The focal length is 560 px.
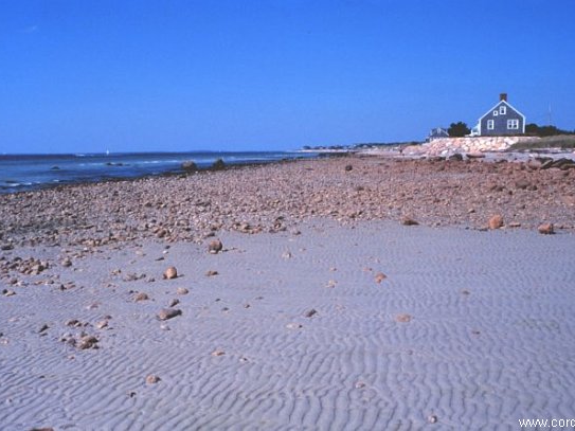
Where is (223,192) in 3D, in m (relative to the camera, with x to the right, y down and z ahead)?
(-2.71, -0.99, 23.74)

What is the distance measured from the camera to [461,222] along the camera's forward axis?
13.0 metres

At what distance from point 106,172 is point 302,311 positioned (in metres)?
47.0

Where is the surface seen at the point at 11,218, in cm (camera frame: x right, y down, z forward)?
(-818, 9, 1640)

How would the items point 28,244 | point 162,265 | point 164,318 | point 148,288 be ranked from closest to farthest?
point 164,318, point 148,288, point 162,265, point 28,244

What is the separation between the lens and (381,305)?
677cm

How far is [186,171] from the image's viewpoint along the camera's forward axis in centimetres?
4612

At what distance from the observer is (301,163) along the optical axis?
55248mm

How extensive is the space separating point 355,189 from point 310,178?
8.38 meters

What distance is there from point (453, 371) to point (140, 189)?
2408 centimetres

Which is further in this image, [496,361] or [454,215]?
[454,215]

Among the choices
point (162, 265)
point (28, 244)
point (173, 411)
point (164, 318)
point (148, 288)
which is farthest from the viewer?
point (28, 244)

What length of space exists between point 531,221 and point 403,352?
888cm

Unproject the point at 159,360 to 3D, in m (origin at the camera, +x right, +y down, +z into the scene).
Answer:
(-1.21, 1.37, 5.27)

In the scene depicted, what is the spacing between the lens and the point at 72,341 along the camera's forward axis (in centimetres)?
582

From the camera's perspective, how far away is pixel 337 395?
4.43 metres

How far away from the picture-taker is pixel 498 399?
4.28 meters

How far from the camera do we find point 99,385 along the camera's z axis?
4771 millimetres

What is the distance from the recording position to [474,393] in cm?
440

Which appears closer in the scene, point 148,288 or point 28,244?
point 148,288

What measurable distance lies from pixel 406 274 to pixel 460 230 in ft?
14.0

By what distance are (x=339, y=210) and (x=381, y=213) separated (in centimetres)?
134

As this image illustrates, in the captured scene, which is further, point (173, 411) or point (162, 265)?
point (162, 265)
